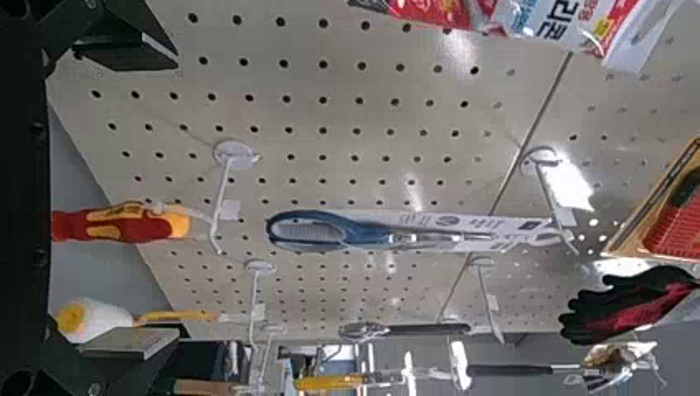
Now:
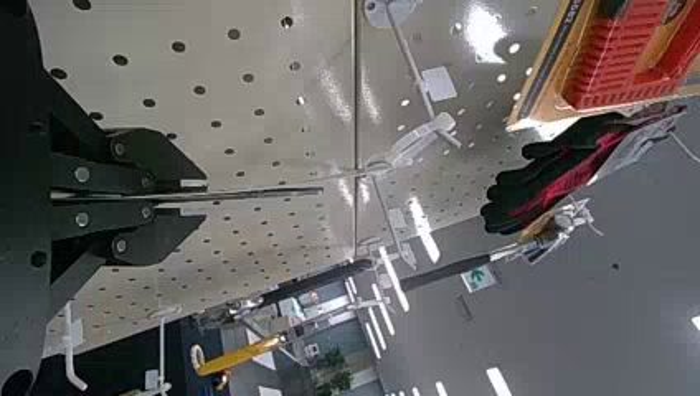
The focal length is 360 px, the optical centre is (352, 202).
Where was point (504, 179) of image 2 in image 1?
[585, 295]
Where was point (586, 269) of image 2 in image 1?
out of view
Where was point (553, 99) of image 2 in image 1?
[636, 243]
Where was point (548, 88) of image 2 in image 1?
[634, 235]
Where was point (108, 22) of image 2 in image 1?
[396, 141]
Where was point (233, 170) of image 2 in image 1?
hidden
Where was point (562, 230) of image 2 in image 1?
[625, 364]
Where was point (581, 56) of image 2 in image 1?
[658, 222]
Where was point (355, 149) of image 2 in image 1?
hidden
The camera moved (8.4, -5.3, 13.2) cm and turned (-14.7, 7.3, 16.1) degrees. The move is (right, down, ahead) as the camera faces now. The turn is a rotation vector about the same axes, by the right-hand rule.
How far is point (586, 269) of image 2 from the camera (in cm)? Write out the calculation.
Match in image 1: out of view, so can't triangulate
Depth ≈ 178.6 cm
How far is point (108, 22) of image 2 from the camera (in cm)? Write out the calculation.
Match in image 1: (396, 141)
Lens distortion: small
Corrected for the turn = (396, 141) rotated by (14.7, -7.3, -16.1) degrees = (318, 37)
Disparity in x = 318 - 108 = 210 px
Pixels from centre = 318 - 352 = -34 px
Depth = (focal length * move right - pixels from centre * move ahead) / disparity = (360 * 8.4 - (-34) * 13.2) / 210 = (3024 - (-448.8)) / 210 = 3472.8 / 210 = 16.5 cm
